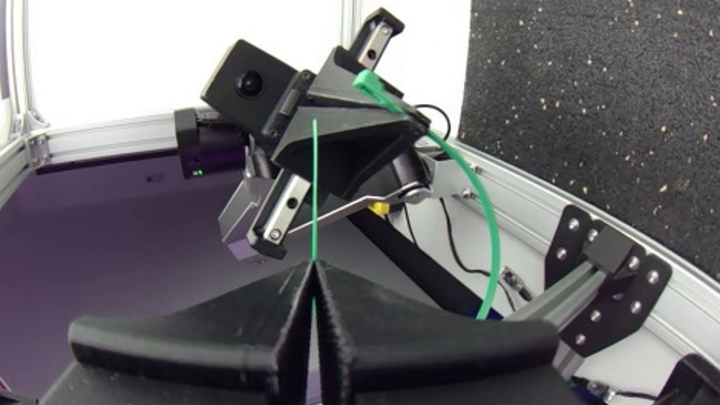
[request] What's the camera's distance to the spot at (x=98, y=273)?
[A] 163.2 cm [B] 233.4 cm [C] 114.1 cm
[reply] [A] 163.2 cm
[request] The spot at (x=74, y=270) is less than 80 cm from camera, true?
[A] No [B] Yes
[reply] [A] No
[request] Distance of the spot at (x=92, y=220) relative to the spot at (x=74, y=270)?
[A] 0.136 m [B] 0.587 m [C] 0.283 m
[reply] [B] 0.587 m
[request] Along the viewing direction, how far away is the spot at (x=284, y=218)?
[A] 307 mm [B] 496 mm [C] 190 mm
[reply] [C] 190 mm
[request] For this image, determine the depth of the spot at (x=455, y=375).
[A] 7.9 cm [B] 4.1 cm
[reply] [B] 4.1 cm
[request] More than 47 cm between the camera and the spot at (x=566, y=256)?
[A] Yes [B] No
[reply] [B] No
